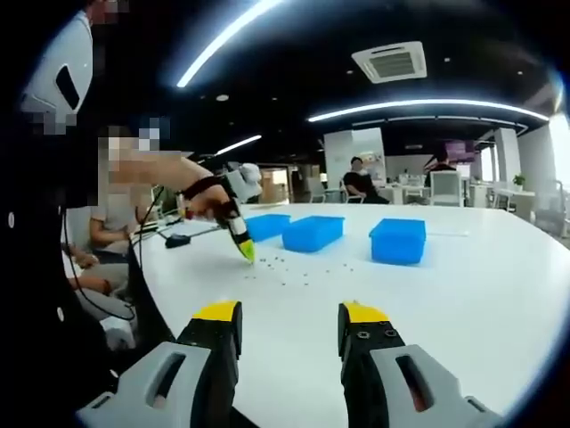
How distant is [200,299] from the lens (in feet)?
0.86

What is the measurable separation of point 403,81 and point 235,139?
13.517 ft

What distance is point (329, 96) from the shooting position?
2846 millimetres

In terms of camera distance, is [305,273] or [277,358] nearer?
[277,358]

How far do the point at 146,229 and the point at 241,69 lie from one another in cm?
234.8

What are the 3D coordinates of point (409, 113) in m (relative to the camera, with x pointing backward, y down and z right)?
(-3.379, -2.500, 2.923)

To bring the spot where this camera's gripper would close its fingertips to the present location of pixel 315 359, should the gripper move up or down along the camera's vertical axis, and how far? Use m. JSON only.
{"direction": "down", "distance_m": 0.087}

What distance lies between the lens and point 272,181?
4.74 meters

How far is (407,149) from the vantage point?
4061mm

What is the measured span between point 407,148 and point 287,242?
5.13 metres

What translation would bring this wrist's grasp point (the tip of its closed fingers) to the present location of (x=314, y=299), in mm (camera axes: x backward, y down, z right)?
(-127, 66, 26)

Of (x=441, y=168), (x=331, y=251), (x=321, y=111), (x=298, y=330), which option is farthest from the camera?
(x=321, y=111)

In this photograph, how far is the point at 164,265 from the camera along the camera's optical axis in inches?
15.77

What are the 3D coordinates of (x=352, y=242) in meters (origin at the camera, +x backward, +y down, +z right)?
(-0.482, 0.069, 0.169)

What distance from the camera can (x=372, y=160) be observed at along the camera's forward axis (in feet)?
12.07

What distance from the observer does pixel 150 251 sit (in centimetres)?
50.4

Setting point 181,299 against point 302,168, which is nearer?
point 181,299

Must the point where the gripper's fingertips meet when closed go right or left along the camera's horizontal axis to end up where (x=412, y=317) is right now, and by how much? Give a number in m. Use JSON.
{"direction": "right", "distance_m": 0.142}

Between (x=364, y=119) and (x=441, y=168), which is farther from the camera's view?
(x=364, y=119)

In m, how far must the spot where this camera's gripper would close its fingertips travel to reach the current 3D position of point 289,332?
0.10

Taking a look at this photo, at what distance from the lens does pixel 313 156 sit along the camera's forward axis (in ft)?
15.22

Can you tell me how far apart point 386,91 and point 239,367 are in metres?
3.64

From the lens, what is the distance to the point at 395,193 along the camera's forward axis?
378.1cm

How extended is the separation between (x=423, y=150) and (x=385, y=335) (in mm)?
5435

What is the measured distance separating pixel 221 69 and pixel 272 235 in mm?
2560

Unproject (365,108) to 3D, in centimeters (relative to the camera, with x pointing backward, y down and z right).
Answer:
(-302.2, -211.4, 149.6)

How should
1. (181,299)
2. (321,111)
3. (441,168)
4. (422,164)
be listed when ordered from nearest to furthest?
1. (181,299)
2. (441,168)
3. (321,111)
4. (422,164)
